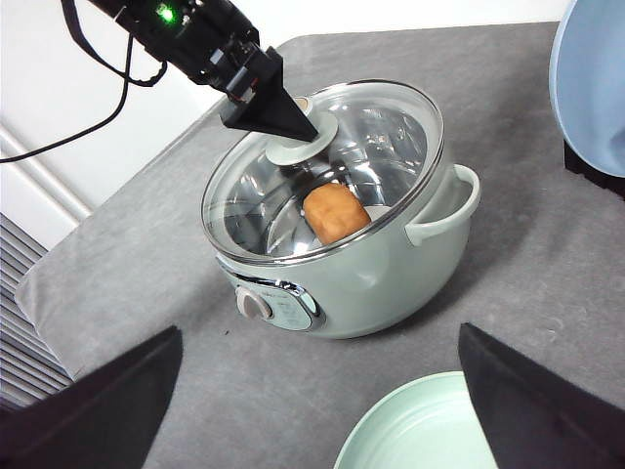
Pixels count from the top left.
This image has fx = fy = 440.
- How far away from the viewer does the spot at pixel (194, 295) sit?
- 56.1 centimetres
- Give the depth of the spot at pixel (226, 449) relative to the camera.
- 40.4 centimetres
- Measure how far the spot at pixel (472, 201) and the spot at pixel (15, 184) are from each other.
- 134.4 centimetres
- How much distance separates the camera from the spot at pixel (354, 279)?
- 34.6 centimetres
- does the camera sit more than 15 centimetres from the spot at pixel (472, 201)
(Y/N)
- Y
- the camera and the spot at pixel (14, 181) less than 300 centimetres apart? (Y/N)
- Y
